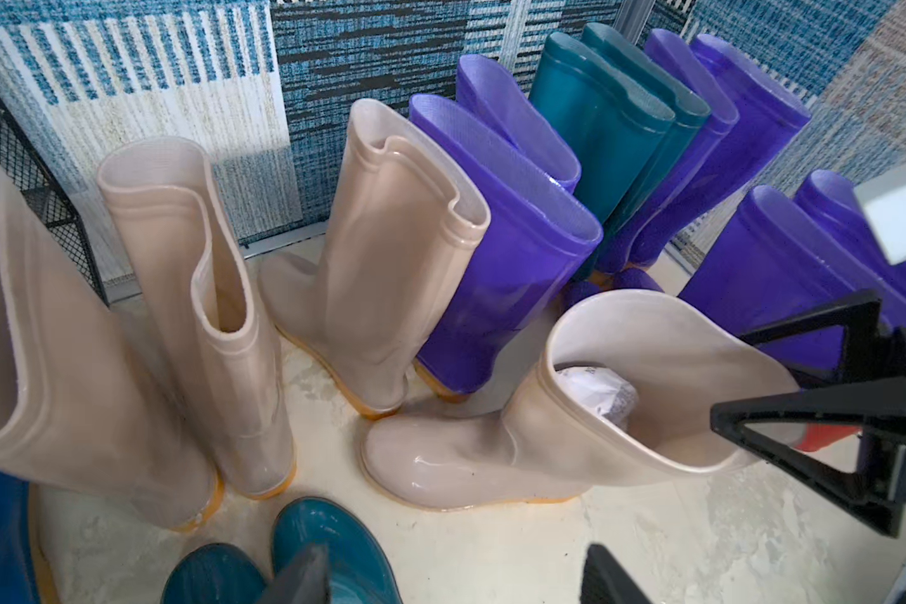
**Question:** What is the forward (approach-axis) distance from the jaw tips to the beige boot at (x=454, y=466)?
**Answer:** roughly 9.6 inches

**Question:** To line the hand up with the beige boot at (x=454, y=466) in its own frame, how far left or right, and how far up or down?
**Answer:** left: 0.1 inches / down: 8.1 inches

